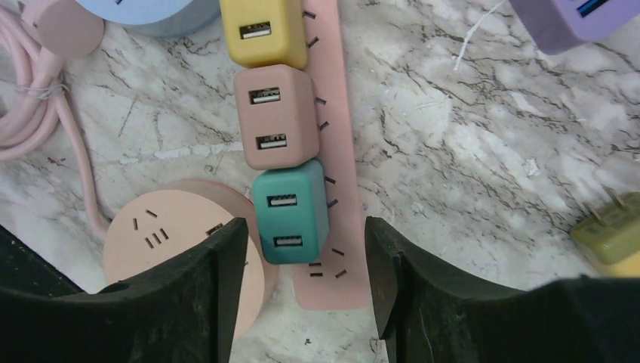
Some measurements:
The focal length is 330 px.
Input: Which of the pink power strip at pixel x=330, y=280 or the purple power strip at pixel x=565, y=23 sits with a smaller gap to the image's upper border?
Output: the purple power strip
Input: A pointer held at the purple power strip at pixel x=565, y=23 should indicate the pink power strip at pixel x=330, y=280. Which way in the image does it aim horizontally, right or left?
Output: left
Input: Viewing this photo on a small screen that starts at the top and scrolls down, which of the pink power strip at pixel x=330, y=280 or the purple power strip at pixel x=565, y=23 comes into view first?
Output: the purple power strip
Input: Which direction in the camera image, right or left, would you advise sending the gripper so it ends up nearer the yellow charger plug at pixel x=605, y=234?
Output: right
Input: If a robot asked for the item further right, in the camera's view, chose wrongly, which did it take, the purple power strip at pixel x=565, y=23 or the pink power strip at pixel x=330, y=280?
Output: the pink power strip
